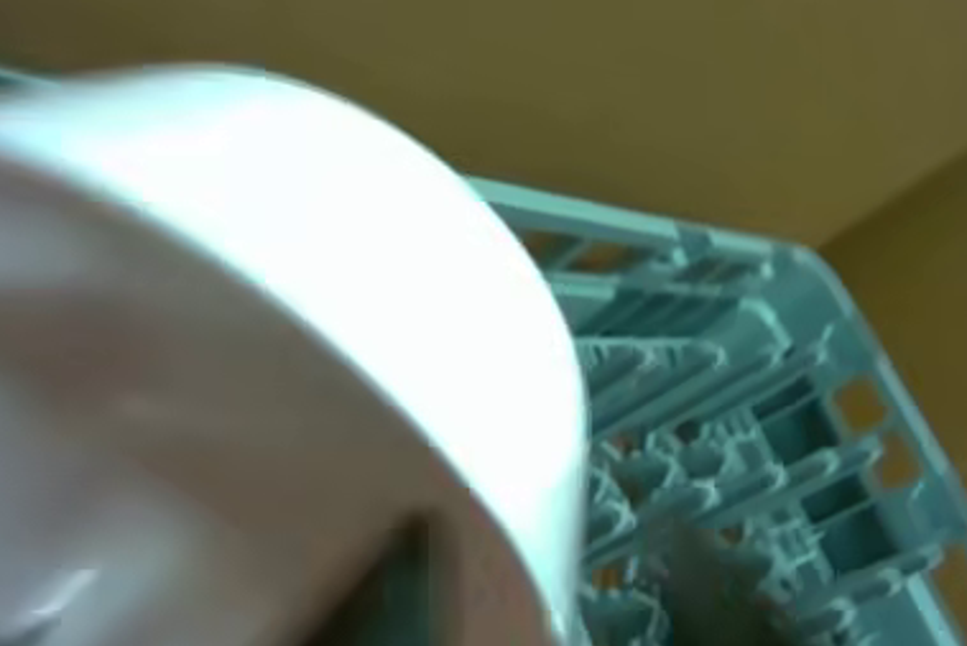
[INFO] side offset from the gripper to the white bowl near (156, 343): Left 0.06 meters
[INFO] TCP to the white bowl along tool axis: 0.04 meters
